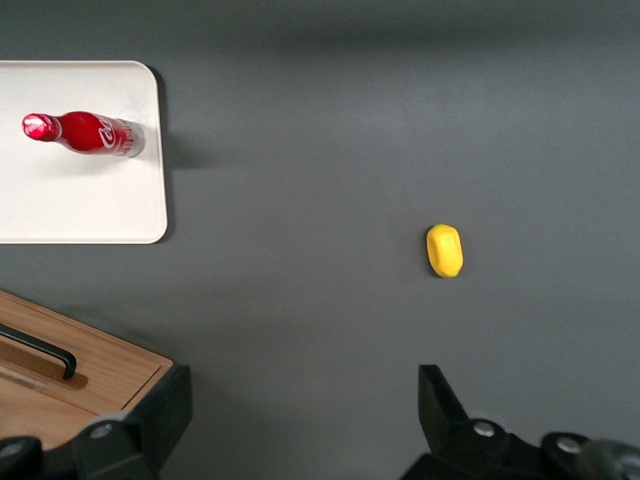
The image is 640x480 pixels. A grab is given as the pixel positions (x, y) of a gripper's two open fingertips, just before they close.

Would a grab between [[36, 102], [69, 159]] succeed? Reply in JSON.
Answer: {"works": true}

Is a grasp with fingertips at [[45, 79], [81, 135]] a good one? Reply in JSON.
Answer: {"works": false, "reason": "slips"}

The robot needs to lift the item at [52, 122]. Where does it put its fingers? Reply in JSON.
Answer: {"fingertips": [[42, 98], [74, 158]]}

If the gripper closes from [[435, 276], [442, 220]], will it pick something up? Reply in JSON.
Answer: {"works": true}

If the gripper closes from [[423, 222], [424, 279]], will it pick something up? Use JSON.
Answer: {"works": false, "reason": "slips"}

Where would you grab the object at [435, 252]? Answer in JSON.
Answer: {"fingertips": [[421, 253], [463, 245]]}

